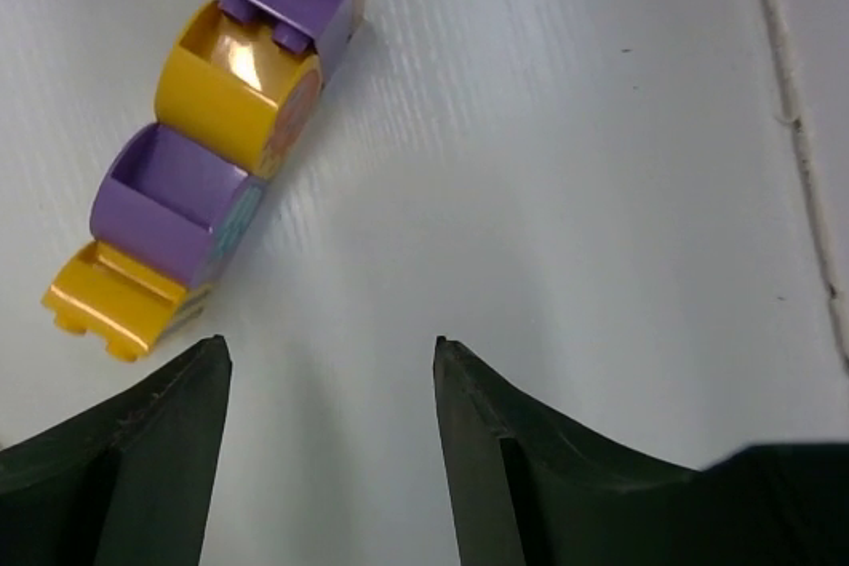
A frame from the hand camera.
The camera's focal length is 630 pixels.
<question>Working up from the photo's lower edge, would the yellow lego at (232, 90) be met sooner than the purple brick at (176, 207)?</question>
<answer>no</answer>
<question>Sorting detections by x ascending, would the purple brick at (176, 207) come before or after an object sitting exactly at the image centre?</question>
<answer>before</answer>
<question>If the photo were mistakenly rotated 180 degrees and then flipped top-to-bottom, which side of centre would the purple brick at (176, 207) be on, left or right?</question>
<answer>right</answer>
